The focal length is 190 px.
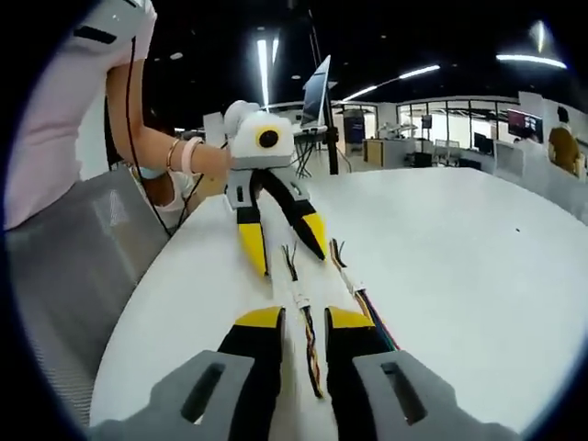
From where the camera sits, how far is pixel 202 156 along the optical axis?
0.256m

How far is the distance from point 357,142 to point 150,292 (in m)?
6.173

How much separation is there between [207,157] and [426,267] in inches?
12.73

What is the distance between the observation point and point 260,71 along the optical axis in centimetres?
308.9

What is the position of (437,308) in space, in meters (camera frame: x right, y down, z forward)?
(0.117, 0.071, 0.123)

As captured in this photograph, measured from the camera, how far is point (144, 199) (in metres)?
0.280

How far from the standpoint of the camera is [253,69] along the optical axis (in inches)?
117.39

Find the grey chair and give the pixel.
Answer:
[73, 266]

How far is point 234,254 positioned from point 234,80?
15.297ft

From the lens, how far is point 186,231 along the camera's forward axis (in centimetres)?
32.8

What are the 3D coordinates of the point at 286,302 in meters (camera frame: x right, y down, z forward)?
(-0.012, 0.069, 0.161)

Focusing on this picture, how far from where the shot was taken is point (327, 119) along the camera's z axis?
0.641 meters

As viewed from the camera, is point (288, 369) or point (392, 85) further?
point (392, 85)

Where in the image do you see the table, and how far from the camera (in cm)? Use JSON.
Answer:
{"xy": [459, 248], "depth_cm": 18.6}

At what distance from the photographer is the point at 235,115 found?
19.3 centimetres

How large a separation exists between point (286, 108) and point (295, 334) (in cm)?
644.5

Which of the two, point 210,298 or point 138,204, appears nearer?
point 210,298

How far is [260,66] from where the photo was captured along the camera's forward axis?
2.875 meters

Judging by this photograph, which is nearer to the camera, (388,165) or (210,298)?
(210,298)
